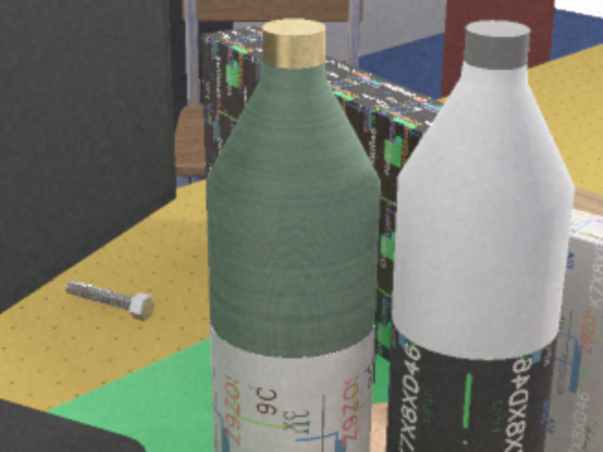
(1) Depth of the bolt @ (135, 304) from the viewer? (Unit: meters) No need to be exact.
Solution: The camera is 0.95 meters from the bolt @ (135, 304).
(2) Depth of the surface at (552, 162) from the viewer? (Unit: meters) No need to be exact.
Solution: The camera is 0.58 meters from the surface at (552, 162).
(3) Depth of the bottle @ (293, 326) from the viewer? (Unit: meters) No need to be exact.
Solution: The camera is 0.59 meters from the bottle @ (293, 326).
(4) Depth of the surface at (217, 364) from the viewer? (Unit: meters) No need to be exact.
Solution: The camera is 0.63 meters from the surface at (217, 364).
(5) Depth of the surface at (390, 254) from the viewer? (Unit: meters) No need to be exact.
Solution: The camera is 0.87 meters from the surface at (390, 254).
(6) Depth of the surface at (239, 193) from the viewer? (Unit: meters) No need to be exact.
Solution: The camera is 0.57 meters from the surface at (239, 193).
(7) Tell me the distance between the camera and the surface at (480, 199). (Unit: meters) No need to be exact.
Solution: Looks like 0.57 meters.
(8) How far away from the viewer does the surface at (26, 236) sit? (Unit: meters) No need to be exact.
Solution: About 0.74 meters.
